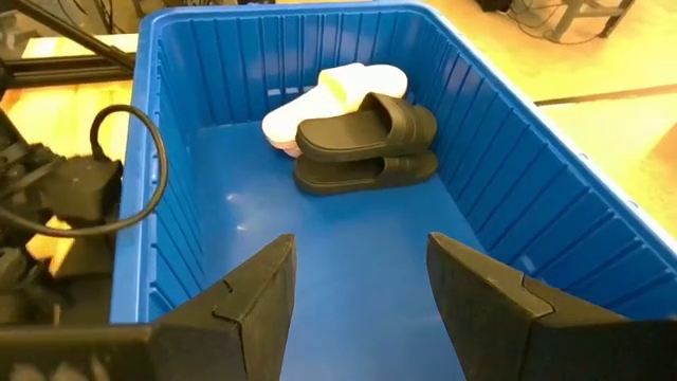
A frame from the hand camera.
Of the point at (102, 319) and the point at (638, 98), which one is farther from the camera? Use a full sentence. Between the point at (638, 98) and the point at (102, 319), the more distant from the lens is the point at (638, 98).
I'd like the distance from the camera to the point at (550, 240). Round it. Use a full sentence. From the viewpoint of this photo, the point at (550, 240) is 16 inches away.
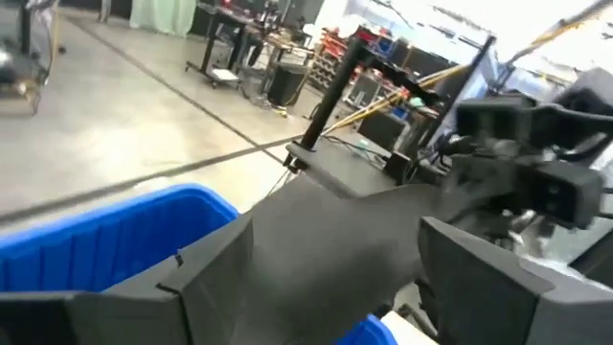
Of the point at (567, 291) and the point at (404, 83), which one is farther from the camera? Use a full sentence. Between the point at (404, 83) and the point at (567, 291), the more distant from the lens is the point at (404, 83).
I'd like the distance from the camera to the point at (89, 277). Round it. Use a full sentence. From the viewpoint of this photo, the point at (89, 277) is 17 inches away.
